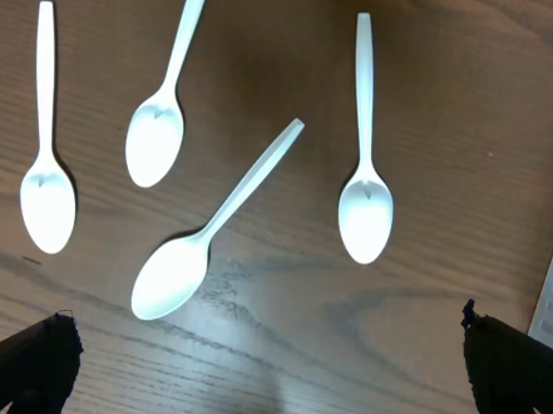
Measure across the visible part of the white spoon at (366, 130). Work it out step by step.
True size ≈ 17.1 cm
Opposite edges: (366, 13), (366, 264)
Size in the image = 264 - 13 = 251 px
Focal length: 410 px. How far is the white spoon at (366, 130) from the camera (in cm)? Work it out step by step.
Depth = focal length * true size / size in the image = 410 * 17.1 / 251 = 27.9 cm
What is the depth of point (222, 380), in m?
0.289
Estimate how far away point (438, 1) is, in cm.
27.6
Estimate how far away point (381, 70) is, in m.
0.278
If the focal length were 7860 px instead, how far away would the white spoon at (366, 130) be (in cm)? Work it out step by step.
Depth = focal length * true size / size in the image = 7860 * 17.1 / 251 = 535.5 cm
